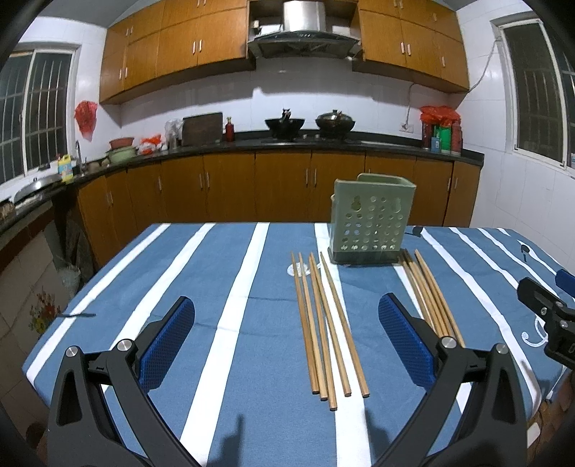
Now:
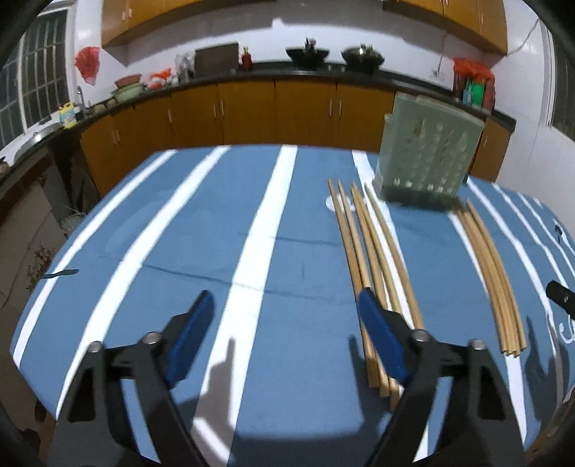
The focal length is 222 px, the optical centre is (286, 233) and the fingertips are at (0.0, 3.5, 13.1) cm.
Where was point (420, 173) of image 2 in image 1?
[363, 238]
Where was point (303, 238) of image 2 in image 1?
[268, 296]
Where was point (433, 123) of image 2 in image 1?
[368, 196]
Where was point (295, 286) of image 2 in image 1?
[261, 329]
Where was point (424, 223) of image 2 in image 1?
[370, 277]
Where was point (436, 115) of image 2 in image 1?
[369, 189]
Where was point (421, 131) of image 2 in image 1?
[358, 205]
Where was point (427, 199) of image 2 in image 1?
[373, 257]
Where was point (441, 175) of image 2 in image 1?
[381, 236]
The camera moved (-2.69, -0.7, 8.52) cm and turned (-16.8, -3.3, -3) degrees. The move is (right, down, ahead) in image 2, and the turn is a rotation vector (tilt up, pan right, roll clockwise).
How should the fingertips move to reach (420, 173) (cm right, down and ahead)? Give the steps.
Match in image 1: (363, 238)
Lens distortion: too large to triangulate
Depth ≈ 24.3 cm
Right of the camera ≈ 17.4 cm
Down from the camera ≈ -7.7 cm
From the fingertips = (right, down, depth) − fingertips = (17.4, -7.7, 24.3) − (0.0, 3.5, 13.1) = (17.4, -11.2, 11.2) cm
Would closing now pinch that exact spot? no
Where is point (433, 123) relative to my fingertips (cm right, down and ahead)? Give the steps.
Match in image 1: (368, 196)
Lens distortion: too large to triangulate
Depth ≈ 19.1 cm
Right of the camera ≈ 17.0 cm
Down from the camera ≈ -12.7 cm
From the fingertips = (right, down, depth) − fingertips = (17.0, -12.7, 19.1) − (0.0, 3.5, 13.1) = (17.0, -16.2, 6.0) cm
Would closing now pinch that exact spot? no
